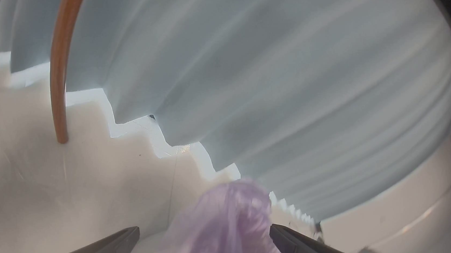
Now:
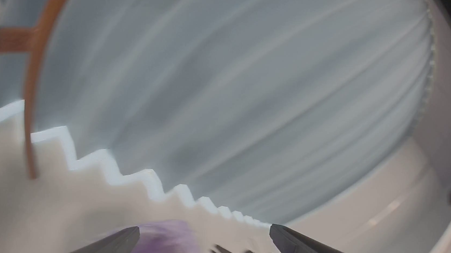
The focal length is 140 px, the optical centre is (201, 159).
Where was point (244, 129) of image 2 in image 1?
[319, 94]
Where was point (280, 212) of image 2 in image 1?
[324, 205]
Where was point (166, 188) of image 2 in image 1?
[217, 165]
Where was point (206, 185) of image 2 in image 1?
[257, 167]
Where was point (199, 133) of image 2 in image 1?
[264, 99]
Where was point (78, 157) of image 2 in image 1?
[117, 123]
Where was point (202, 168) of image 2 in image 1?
[265, 140]
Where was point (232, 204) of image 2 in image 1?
[280, 191]
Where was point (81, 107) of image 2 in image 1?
[127, 59]
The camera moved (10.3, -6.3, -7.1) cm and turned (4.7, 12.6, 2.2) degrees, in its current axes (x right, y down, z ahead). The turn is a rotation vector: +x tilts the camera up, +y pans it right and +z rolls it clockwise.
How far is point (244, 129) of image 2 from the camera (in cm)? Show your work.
Match in image 1: (319, 94)
Lens distortion: too large to triangulate
Estimated depth ≈ 43.7 cm
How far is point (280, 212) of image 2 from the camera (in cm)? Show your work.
Match in image 1: (324, 205)
Lens distortion: too large to triangulate
Estimated depth ≈ 129.7 cm
